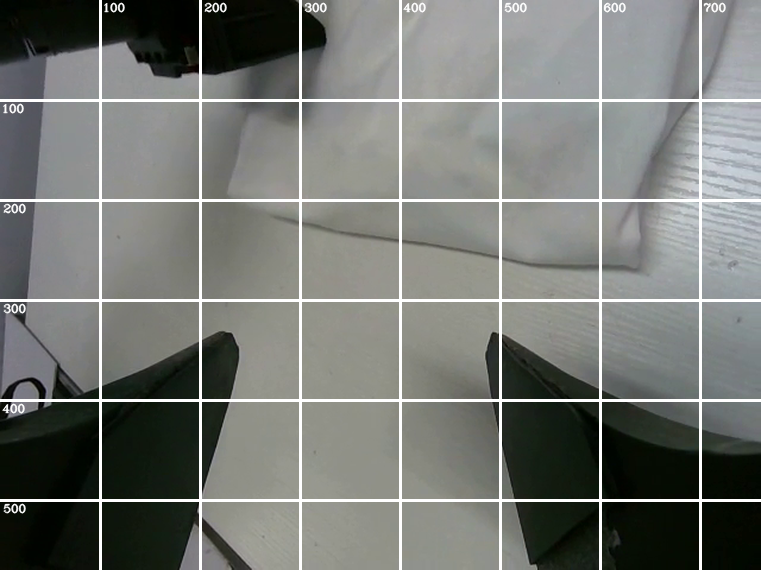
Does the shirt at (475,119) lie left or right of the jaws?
right

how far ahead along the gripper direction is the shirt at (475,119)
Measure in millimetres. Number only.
119

